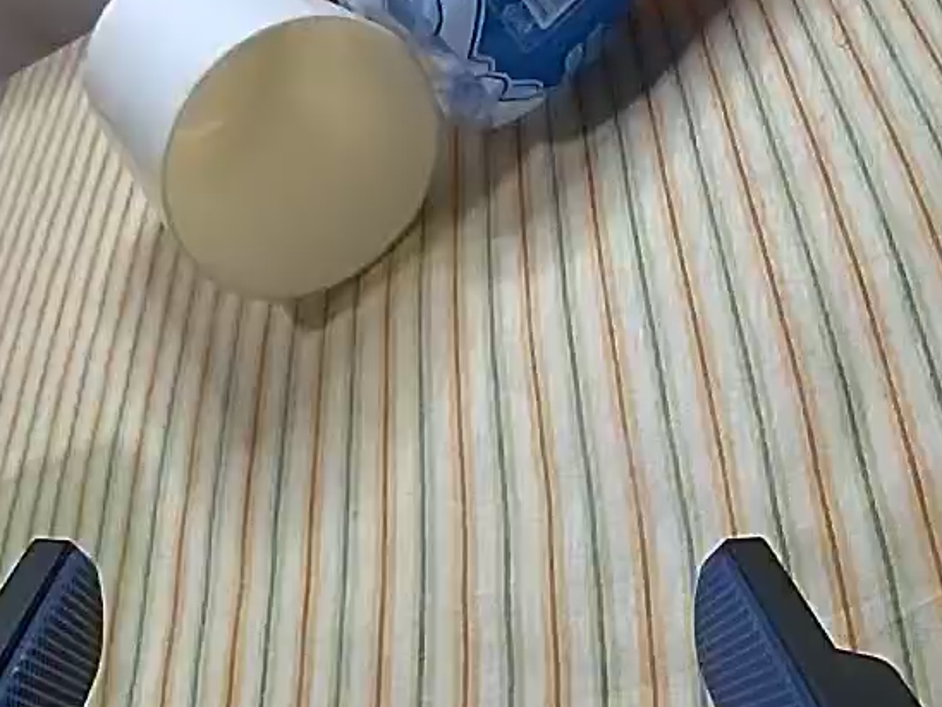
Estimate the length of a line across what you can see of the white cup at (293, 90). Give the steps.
Physical span ≈ 6.7 cm
Endpoints: (147, 195), (381, 28)
Span in the image = sqrt((381 - 147)^2 + (195 - 28)^2) = 287 px
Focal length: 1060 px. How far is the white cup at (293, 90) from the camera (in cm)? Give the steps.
Distance = focal length * physical span / span in the image = 1060 * 6.7 / 287 = 24.7 cm
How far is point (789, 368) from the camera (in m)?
0.198
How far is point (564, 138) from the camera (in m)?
0.268
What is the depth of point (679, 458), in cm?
19.8
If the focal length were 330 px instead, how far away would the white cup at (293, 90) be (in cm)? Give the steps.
Distance = focal length * physical span / span in the image = 330 * 6.7 / 287 = 7.7 cm
